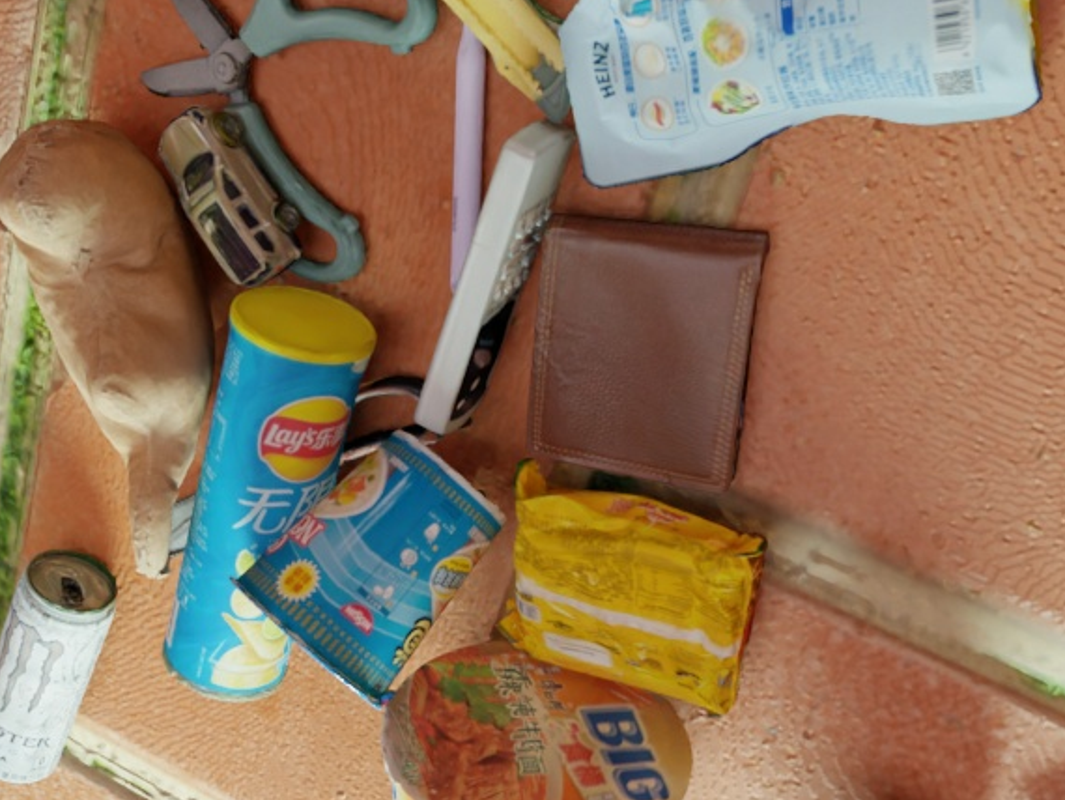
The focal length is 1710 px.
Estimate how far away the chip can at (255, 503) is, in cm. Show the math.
Edges: (312, 288), (202, 692)
True size parallel to the image plane ≈ 21.3 cm
Size in pixels = √((312 − 202)² + (692 − 288)²) = 419 px
Depth = focal length × true size ÷ size in pixels = 1710 × 21.3 ÷ 419 = 86.9 cm
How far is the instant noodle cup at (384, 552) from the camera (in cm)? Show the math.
Edges: (462, 477), (303, 650)
True size parallel to the image plane ≈ 11.3 cm
Size in pixels = √((462 − 303)² + (650 − 477)²) = 235 px
Depth = focal length × true size ÷ size in pixels = 1710 × 11.3 ÷ 235 = 82.2 cm
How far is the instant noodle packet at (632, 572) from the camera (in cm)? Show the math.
Edges: (515, 553), (750, 627)
True size parallel to the image plane ≈ 11.9 cm
Size in pixels = √((750 − 515)² + (627 − 553)²) = 246 px
Depth = focal length × true size ÷ size in pixels = 1710 × 11.9 ÷ 246 = 82.7 cm
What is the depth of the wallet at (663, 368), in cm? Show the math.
Edges: (659, 223), (624, 475)
True size parallel to the image plane ≈ 11.7 cm
Size in pixels = √((659 − 624)² + (475 − 223)²) = 254 px
Depth = focal length × true size ÷ size in pixels = 1710 × 11.7 ÷ 254 = 78.8 cm
